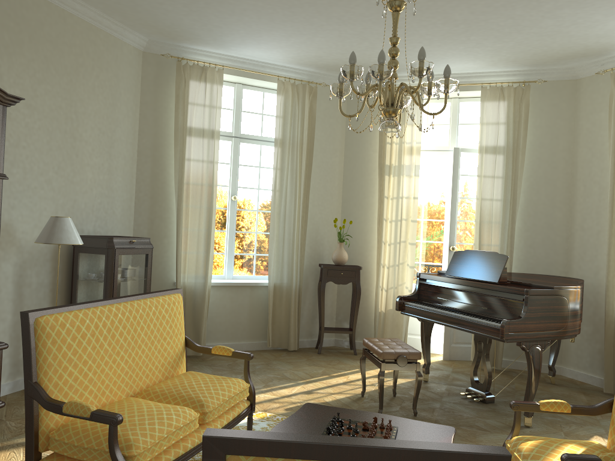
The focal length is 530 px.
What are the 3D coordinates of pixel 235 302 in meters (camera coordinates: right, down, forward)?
(-0.90, 0.89, 6.61)

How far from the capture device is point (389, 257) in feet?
22.2

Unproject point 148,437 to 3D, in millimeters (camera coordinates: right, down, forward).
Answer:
(-740, 960, 2471)

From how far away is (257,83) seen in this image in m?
6.83

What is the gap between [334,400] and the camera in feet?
16.0

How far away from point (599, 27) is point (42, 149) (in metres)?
5.29

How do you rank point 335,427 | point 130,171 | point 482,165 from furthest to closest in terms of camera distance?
point 482,165 → point 130,171 → point 335,427

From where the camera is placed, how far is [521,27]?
511 cm

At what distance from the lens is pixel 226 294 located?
656 centimetres

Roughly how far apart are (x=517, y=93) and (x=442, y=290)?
2.70 meters

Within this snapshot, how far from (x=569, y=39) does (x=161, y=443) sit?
17.3 ft

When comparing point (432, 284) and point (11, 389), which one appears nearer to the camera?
point (11, 389)

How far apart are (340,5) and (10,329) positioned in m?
4.08

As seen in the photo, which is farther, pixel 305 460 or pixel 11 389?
pixel 11 389

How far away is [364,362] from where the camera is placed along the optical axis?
5.02m

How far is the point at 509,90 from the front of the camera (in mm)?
6375

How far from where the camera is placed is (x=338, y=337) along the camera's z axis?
23.6 ft

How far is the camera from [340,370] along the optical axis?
595cm

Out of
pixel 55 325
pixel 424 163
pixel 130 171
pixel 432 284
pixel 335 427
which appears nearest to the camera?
pixel 55 325

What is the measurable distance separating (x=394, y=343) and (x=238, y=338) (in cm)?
246

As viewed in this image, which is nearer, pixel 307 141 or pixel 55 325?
pixel 55 325

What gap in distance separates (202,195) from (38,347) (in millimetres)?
3786

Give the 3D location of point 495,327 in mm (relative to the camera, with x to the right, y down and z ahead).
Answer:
(1548, 797, 4378)
